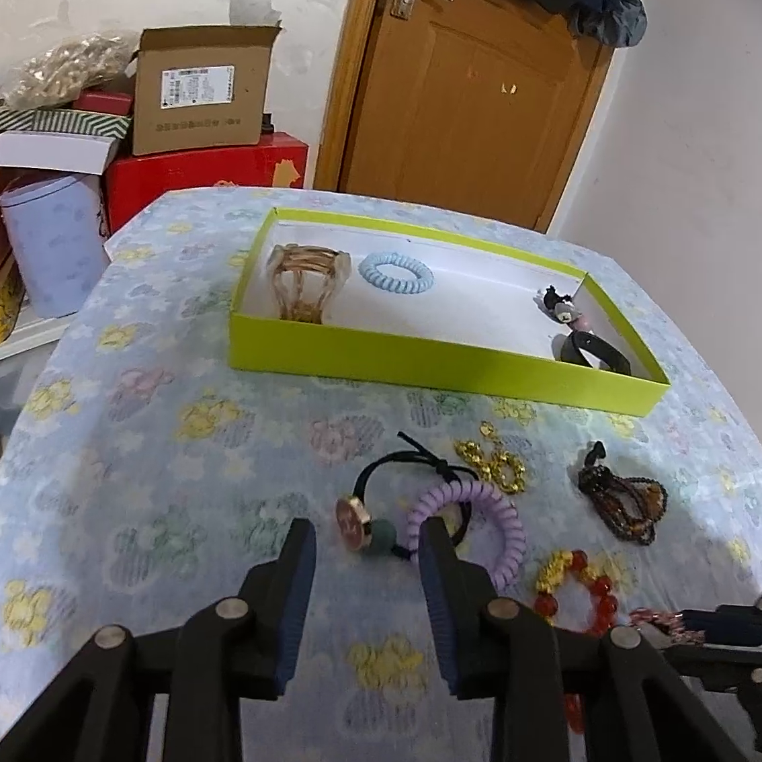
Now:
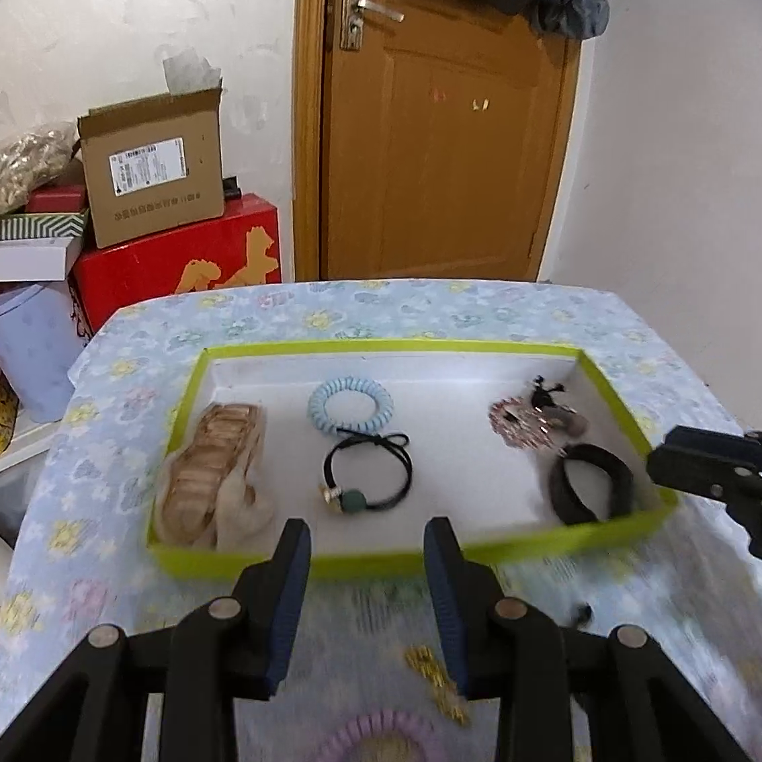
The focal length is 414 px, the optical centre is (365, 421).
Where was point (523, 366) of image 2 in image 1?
[538, 277]
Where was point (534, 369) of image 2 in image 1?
[547, 281]
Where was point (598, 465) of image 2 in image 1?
[600, 357]
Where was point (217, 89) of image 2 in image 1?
[275, 28]
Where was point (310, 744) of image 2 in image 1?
[371, 513]
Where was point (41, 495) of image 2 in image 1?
[92, 307]
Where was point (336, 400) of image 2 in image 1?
[384, 267]
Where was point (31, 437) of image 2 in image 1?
[35, 329]
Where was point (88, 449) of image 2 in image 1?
[145, 277]
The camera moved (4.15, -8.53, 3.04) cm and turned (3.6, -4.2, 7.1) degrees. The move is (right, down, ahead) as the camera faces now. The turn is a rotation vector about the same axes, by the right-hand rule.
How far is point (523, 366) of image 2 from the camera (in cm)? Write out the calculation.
In image 1: (538, 277)
Lens distortion: too large to triangulate
Estimated depth: about 29.2 cm
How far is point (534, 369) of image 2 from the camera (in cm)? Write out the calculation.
In image 1: (547, 281)
Lens distortion: too large to triangulate
Estimated depth: about 29.5 cm
